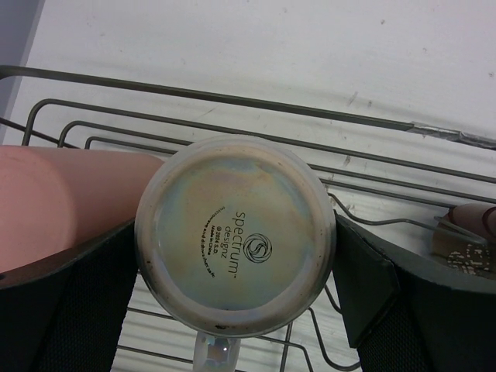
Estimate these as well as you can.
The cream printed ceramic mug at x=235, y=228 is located 0.02 meters from the end effector's fingertips.
